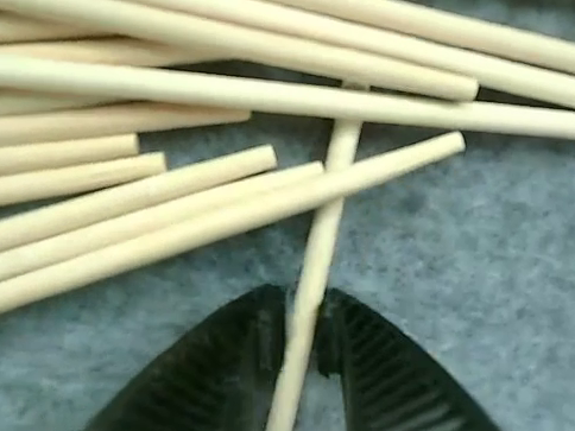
The camera sees the spot at pixel (145, 334) at a depth of 4.6 inches.
The camera sees the single chopstick at (317, 234) at a depth of 4.4 inches.
From the viewpoint of this photo, the spot at pixel (279, 198) is 4.0 inches away.
From the lens, the spot at pixel (395, 273) is about 4.6 inches away.
